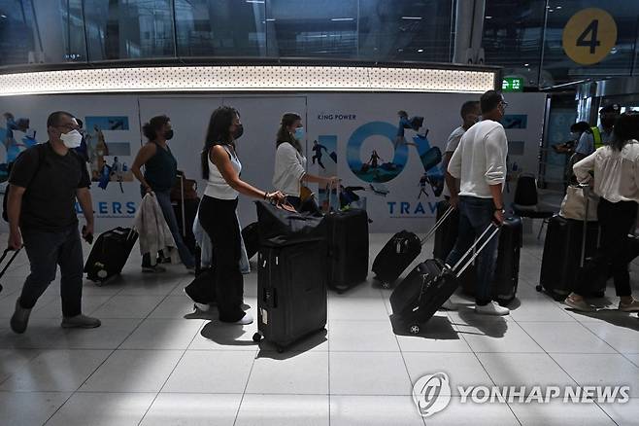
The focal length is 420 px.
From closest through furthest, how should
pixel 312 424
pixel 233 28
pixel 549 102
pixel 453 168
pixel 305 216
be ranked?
pixel 312 424 < pixel 305 216 < pixel 453 168 < pixel 233 28 < pixel 549 102

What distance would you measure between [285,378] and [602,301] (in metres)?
2.93

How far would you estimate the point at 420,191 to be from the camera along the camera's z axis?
591 cm

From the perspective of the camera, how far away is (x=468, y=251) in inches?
122

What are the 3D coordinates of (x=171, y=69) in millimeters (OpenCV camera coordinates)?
(-1935, -1872, 5496)

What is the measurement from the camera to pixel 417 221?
5988 millimetres

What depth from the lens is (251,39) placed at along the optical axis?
8625 millimetres

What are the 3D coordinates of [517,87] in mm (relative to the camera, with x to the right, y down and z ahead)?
(3131, -1993, 6664)

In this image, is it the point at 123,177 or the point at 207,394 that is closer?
the point at 207,394

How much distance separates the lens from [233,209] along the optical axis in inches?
117

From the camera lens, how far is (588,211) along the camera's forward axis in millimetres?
3467

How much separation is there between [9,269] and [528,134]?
6.59 meters

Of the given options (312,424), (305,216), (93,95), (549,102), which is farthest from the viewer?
(549,102)

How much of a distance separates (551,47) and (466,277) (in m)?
7.98

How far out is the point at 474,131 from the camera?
3.17m

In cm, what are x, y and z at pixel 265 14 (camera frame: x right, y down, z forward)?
(-107, -394, 834)

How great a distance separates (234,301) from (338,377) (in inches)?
41.2

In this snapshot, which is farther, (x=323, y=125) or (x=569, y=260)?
(x=323, y=125)

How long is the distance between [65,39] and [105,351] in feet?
20.5

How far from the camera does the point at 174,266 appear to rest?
15.3ft

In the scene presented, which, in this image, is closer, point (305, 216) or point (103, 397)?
point (103, 397)

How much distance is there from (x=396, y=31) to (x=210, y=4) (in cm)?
415

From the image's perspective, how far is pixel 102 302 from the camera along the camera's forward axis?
11.9 feet
